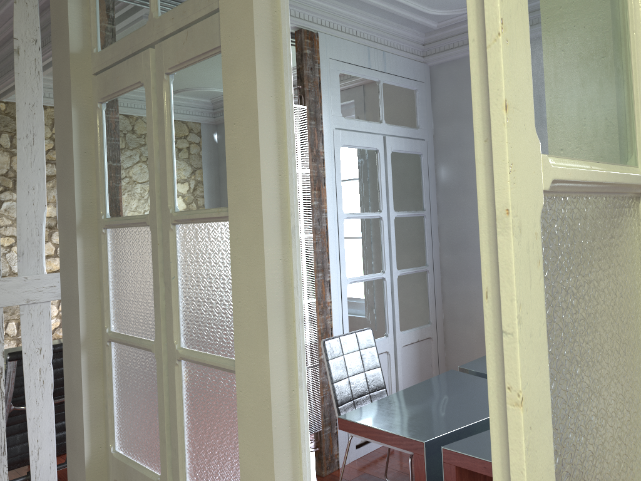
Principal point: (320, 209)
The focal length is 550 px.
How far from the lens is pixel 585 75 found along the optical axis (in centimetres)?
64

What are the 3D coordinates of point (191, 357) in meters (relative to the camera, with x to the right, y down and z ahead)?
(-0.40, 0.45, 1.70)

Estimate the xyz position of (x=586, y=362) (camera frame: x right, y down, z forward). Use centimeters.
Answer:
(29, 17, 60)

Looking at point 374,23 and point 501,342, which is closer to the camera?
point 501,342

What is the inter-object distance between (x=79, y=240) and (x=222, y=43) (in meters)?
1.10

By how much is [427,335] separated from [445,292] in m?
0.38

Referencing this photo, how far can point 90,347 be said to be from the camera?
6.92ft

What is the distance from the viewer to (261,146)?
52.2 inches

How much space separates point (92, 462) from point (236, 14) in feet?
5.69

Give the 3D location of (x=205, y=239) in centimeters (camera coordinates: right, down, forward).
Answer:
(-35, 9, 166)

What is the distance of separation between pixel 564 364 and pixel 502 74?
30 centimetres

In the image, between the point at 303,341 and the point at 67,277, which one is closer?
the point at 303,341

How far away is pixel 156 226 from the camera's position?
1831 mm

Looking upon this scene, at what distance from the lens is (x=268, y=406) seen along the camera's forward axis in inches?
51.7

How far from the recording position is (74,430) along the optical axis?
214 cm

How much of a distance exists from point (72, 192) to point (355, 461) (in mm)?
2545

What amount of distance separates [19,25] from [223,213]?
5.04 feet

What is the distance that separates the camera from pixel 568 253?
1.90 ft

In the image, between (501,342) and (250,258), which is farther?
(250,258)

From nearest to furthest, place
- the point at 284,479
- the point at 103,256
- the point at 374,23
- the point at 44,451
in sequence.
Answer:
the point at 284,479
the point at 103,256
the point at 44,451
the point at 374,23

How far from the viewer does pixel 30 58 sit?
2412mm

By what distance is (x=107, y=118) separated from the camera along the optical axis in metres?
2.11

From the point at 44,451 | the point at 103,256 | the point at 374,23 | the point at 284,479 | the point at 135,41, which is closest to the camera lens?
the point at 284,479
